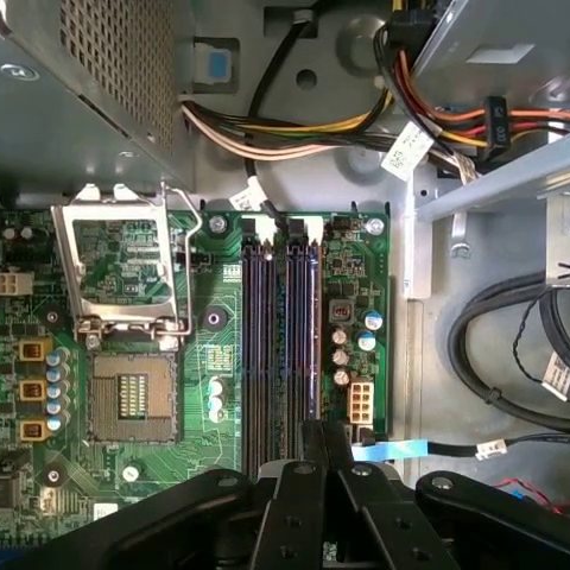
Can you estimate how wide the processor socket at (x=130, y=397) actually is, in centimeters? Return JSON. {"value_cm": 4.0}
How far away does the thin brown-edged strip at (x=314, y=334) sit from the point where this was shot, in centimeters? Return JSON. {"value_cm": 20.6}
